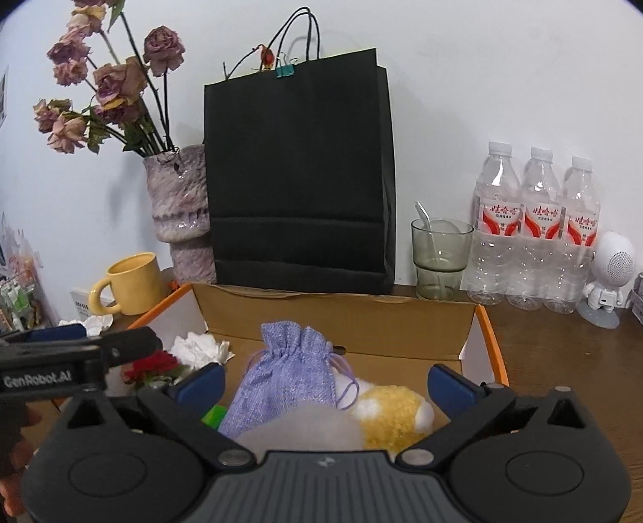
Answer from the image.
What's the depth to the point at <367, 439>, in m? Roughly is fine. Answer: 0.16m.
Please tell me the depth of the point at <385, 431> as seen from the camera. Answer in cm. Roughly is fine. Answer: 17cm.
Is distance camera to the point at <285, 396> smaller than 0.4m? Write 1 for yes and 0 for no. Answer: 1
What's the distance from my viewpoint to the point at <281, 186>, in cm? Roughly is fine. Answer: 38cm.
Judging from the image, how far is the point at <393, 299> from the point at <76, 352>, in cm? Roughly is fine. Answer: 26cm.
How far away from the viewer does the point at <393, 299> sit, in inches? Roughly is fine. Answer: 12in.
